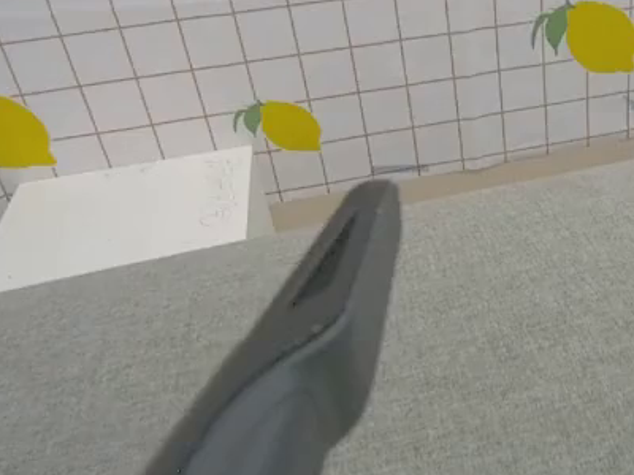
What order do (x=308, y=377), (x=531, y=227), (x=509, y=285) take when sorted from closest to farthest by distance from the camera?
(x=308, y=377)
(x=509, y=285)
(x=531, y=227)

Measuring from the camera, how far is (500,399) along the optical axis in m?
0.212

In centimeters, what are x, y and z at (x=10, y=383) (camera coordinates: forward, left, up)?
(27.0, 9.0, -4.3)

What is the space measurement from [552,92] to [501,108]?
5.9cm

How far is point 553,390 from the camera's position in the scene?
0.689 feet

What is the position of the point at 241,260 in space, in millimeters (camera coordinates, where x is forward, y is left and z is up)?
(310, 27, -8)

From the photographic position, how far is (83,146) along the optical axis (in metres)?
0.816

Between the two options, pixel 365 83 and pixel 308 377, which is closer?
pixel 308 377

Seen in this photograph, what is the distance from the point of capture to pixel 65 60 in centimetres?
76.0

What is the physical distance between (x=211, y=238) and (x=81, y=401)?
452mm

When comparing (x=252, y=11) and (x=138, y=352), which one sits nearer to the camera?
(x=138, y=352)

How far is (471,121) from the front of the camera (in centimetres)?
81.7

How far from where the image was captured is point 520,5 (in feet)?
2.432

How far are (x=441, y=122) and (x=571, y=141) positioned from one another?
156 millimetres

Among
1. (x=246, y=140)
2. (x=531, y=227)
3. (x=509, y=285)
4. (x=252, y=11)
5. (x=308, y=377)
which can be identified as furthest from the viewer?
(x=246, y=140)

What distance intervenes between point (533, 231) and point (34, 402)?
167mm

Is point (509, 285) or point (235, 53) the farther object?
point (235, 53)

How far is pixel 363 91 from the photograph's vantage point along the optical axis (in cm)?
79.1

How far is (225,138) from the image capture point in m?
0.817

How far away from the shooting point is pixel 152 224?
741mm

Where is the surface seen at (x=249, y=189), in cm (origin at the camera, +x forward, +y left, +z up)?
(75.7, 6.0, 4.7)

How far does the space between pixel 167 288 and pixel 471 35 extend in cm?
54.9
